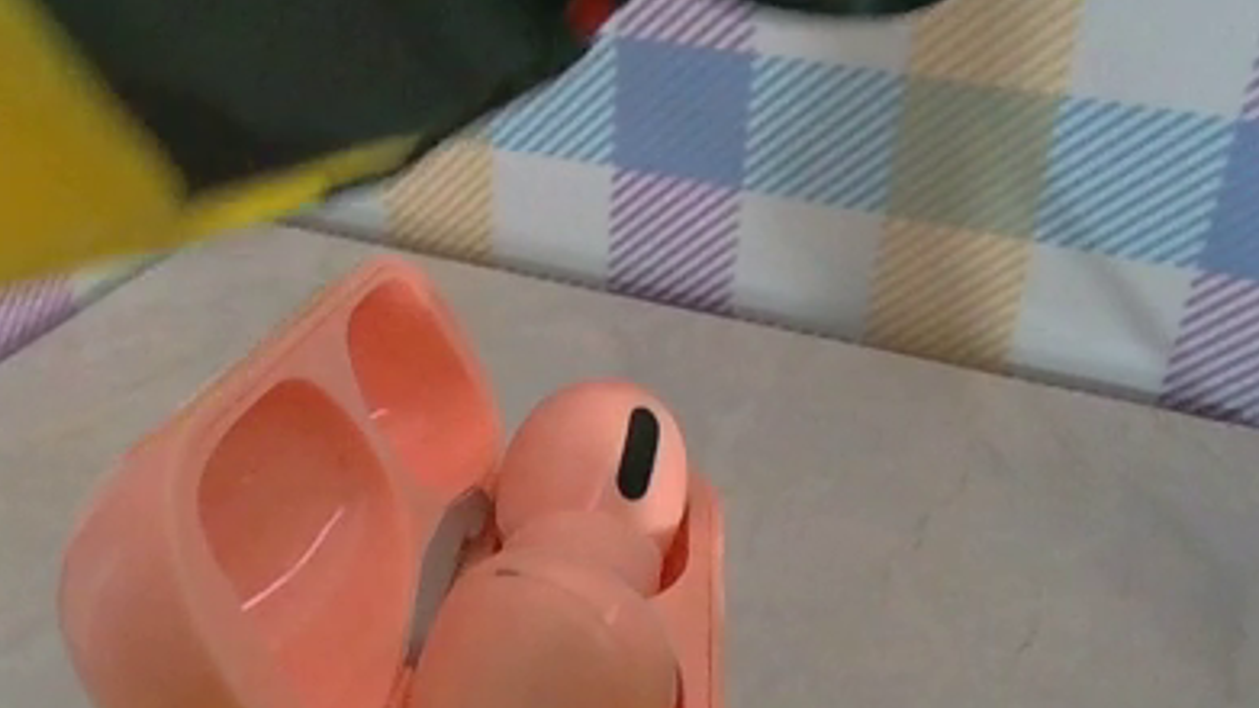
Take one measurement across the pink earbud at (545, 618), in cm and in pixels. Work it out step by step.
True size ≈ 1.2 cm
Endpoints: (440, 615), (662, 623)
Size in pixels = √((662 - 440)² + (623 - 615)²) = 222 px
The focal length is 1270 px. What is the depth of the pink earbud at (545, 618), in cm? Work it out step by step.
Depth = focal length × true size / size in pixels = 1270 × 1.2 / 222 = 6.9 cm
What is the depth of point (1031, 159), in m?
0.712
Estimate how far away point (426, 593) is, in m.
0.081
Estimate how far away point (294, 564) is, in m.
0.077
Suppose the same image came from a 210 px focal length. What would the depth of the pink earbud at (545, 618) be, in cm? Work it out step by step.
Depth = focal length × true size / size in pixels = 210 × 1.2 / 222 = 1.1 cm
